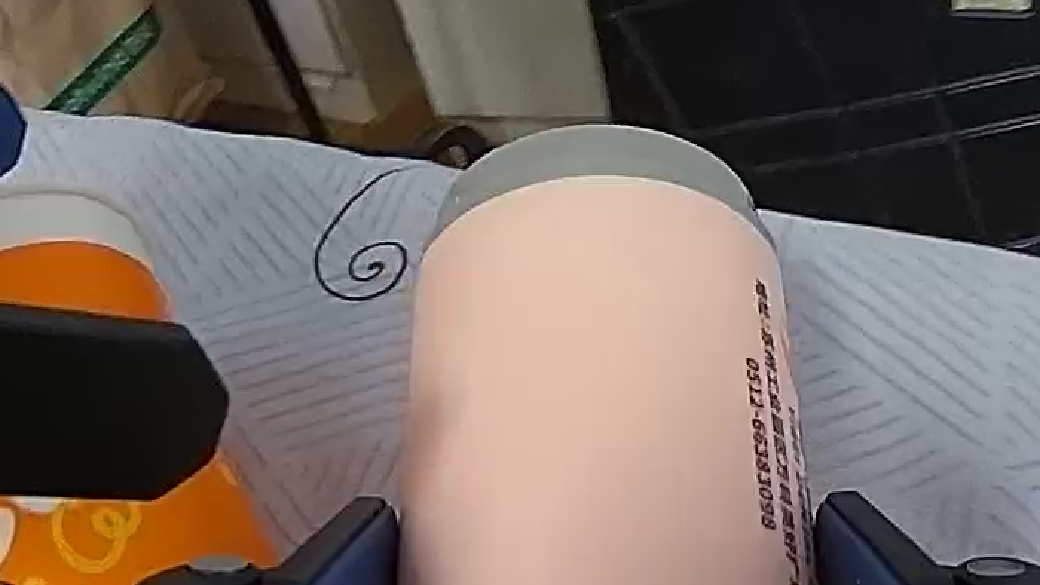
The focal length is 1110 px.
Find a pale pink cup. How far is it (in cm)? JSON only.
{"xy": [611, 499], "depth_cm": 12.6}
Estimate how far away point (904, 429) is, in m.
0.228
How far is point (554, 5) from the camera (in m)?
1.028
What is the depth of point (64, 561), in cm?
15.8
